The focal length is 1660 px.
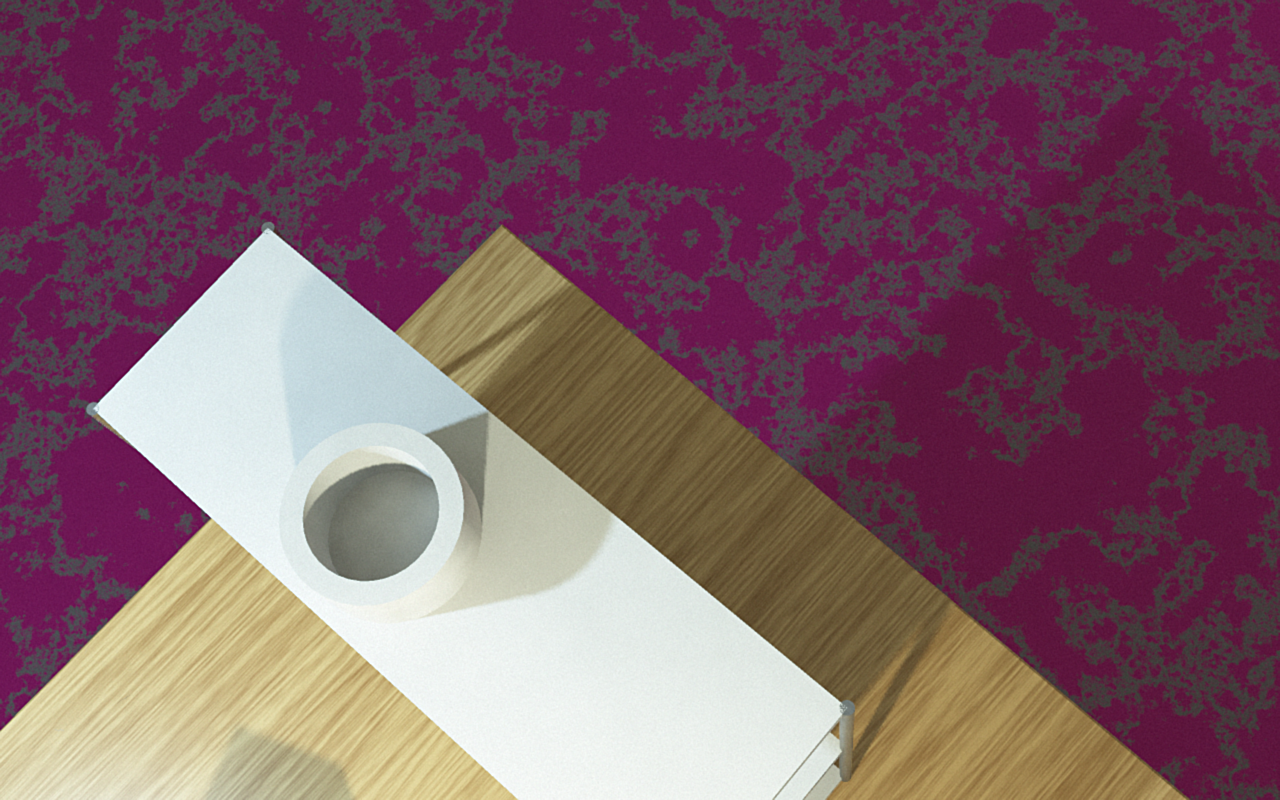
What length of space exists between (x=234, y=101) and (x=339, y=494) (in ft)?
5.667

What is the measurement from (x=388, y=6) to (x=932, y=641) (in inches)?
65.69

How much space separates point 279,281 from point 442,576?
22.9cm

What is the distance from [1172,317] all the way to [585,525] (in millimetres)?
1532

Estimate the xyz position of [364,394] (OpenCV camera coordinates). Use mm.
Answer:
(-162, -3, 973)

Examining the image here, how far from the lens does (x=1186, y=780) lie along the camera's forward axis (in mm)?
2056

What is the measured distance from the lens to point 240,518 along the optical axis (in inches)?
37.66

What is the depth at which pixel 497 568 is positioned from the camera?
92.9cm

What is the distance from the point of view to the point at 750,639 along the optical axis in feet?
2.953

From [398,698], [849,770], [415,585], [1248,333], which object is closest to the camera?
[415,585]

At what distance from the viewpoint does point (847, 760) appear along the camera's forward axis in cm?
106.8

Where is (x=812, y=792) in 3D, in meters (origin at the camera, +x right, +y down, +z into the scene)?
(0.123, 0.279, 1.177)

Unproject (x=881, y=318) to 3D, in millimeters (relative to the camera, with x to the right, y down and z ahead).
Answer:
(335, -113, 2300)

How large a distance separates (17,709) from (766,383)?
1116mm

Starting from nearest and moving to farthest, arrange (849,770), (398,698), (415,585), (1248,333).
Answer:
(415,585)
(849,770)
(398,698)
(1248,333)

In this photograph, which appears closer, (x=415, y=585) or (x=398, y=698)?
(x=415, y=585)

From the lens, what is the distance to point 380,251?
242.2 cm

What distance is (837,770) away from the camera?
3.872ft

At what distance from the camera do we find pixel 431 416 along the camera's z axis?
964 mm

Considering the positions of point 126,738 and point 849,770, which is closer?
point 849,770

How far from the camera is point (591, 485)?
128.4 centimetres

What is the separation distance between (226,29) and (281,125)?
20.1cm

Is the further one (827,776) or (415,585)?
(827,776)
